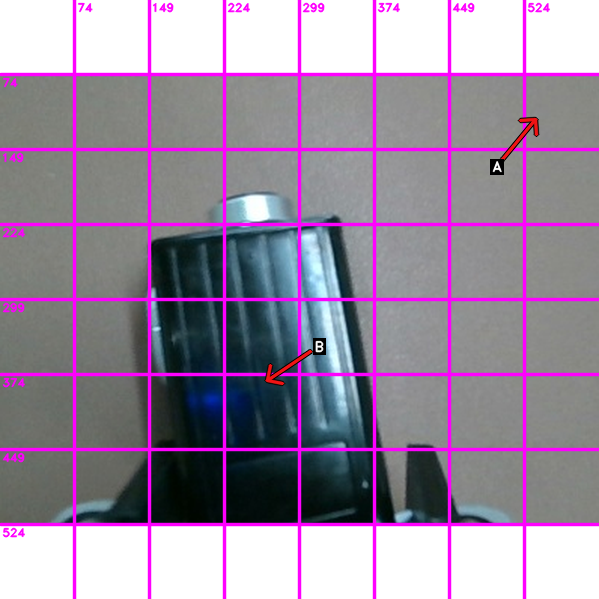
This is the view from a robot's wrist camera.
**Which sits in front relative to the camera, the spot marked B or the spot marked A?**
The spot marked B

